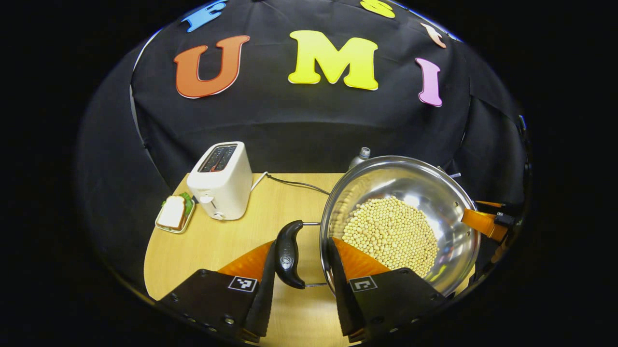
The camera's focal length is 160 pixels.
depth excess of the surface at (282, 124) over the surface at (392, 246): 39 cm
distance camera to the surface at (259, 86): 45 cm
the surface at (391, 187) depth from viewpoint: 23 cm
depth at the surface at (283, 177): 55 cm
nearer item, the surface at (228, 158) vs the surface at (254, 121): the surface at (228, 158)
